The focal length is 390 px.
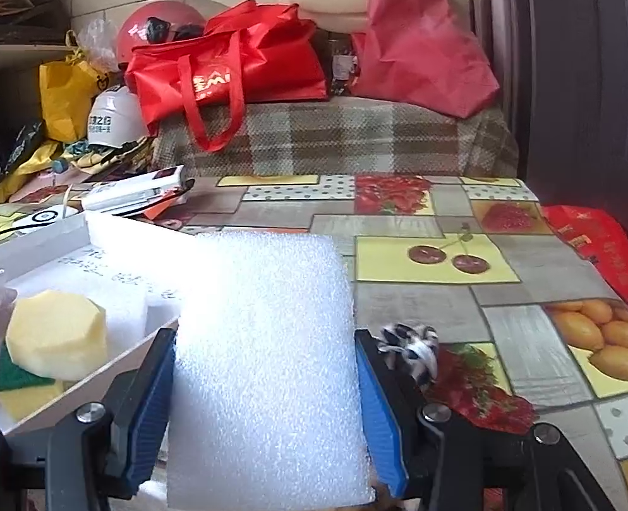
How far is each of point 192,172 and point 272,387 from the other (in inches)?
29.41

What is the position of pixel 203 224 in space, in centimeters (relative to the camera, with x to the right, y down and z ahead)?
(-13.9, -3.8, 47.9)

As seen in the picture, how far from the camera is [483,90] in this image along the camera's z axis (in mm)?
602

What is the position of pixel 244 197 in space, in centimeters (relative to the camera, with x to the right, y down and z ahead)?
(-9.9, -8.3, 54.8)

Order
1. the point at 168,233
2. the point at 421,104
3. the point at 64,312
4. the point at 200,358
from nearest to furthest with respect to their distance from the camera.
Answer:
the point at 200,358 < the point at 64,312 < the point at 168,233 < the point at 421,104

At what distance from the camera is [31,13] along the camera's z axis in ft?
2.423

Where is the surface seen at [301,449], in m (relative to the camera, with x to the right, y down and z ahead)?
(-0.002, 0.050, 0.091)

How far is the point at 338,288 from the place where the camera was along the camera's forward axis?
0.121 metres

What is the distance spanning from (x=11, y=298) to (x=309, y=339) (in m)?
0.300

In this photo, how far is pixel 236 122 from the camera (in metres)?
0.660

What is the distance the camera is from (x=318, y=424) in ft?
0.313

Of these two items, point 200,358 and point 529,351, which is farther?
point 529,351

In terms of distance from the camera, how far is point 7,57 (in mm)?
689

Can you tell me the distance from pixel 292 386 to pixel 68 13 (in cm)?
136.6

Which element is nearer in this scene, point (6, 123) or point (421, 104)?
point (421, 104)

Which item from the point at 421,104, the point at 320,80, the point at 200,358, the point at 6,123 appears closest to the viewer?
the point at 200,358

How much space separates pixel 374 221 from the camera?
1.549 feet

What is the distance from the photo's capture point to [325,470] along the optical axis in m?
0.089

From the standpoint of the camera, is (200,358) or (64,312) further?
(64,312)

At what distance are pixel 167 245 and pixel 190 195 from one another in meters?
0.241

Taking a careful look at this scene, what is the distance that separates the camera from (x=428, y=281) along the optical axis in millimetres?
344

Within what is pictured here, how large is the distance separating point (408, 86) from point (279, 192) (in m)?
0.327

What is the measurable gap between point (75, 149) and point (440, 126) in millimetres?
875
